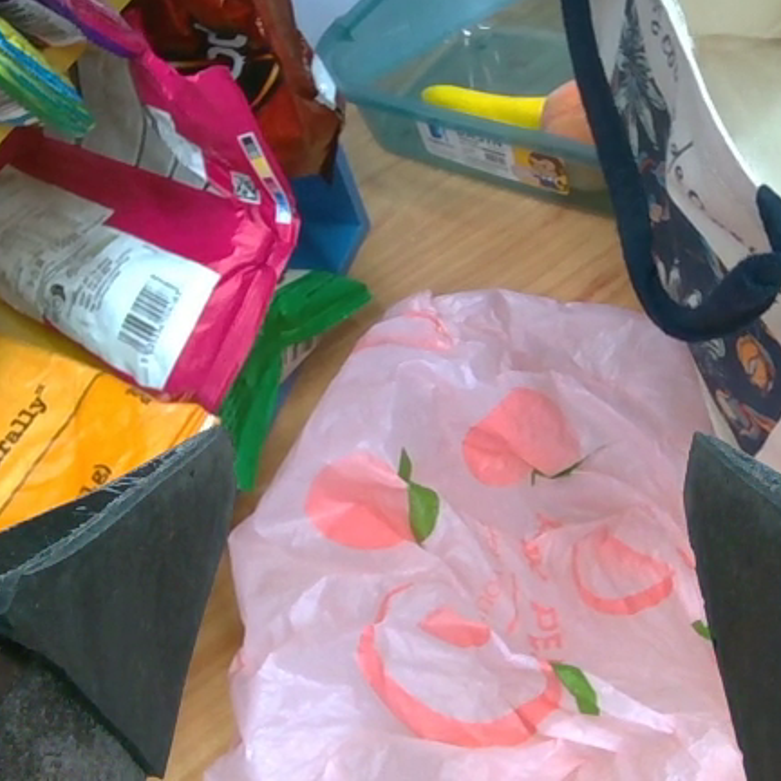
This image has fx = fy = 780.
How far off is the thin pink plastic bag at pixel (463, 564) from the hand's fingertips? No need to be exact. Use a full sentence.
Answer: Distance from the claw tips to the thin pink plastic bag at pixel (463, 564) is estimated at 20 centimeters.
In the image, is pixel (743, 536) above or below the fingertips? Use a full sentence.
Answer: Pixel (743, 536) appears below the fingertips in the image.
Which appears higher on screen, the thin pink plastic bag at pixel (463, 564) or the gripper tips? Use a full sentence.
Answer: The gripper tips are higher in the image.
